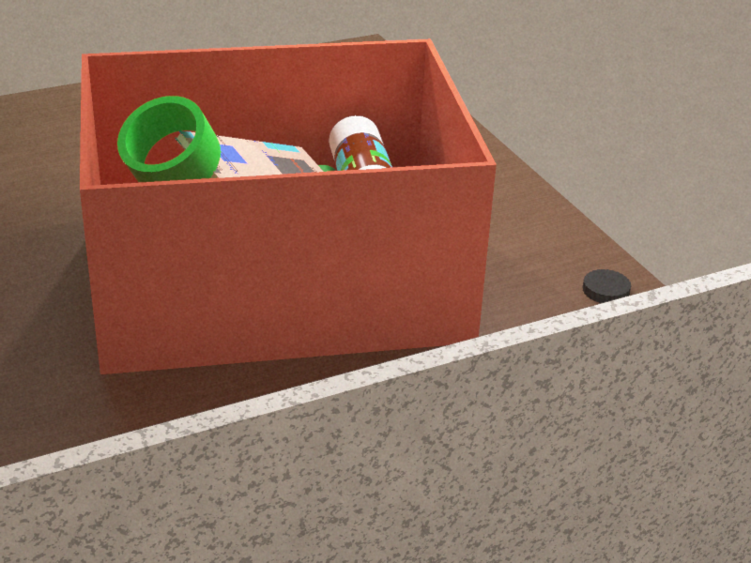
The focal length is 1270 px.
[request] What depth would a depth sensor at the camera report for the spot at pixel column 247, row 53, in centimetres?
[reply] Approx. 145 cm
[request] What depth would a depth sensor at the camera report for the cap at column 605, row 285, in centimetres?
[reply] Approx. 145 cm
[request] What depth would a depth sensor at the camera report for the spot at pixel column 21, row 437, in centimetres?
[reply] Approx. 122 cm
[request] What depth would a depth sensor at the camera report for the spot at pixel column 141, row 264, in centimetres?
[reply] Approx. 124 cm
[request] What depth would a depth sensor at the camera report for the spot at pixel column 440, row 156, in centimetres?
[reply] Approx. 145 cm
[request] What depth would a depth sensor at the camera report for the spot at pixel column 622, row 14, in centimetres?
[reply] Approx. 452 cm
